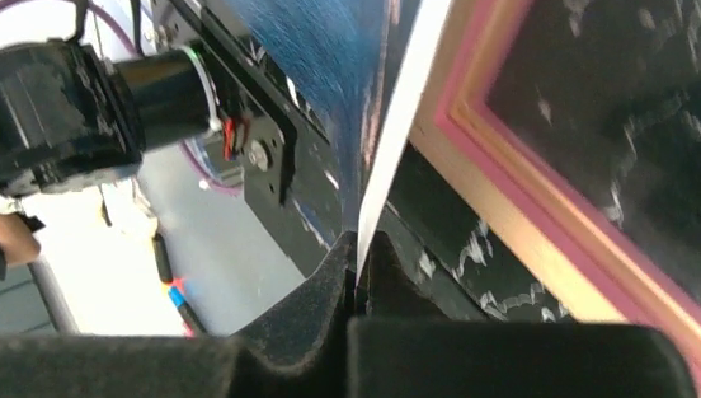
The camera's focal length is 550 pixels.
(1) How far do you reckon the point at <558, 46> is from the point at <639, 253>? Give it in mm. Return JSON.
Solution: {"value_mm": 66}
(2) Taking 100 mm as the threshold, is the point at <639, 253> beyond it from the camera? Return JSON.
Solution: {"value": true}
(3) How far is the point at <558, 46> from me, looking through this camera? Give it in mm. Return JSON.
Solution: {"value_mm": 157}
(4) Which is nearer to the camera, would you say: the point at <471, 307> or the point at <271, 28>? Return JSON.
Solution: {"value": "point at <471, 307>"}
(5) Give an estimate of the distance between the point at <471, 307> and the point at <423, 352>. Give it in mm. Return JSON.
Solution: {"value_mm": 218}
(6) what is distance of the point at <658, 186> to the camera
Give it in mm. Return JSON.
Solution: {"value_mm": 147}
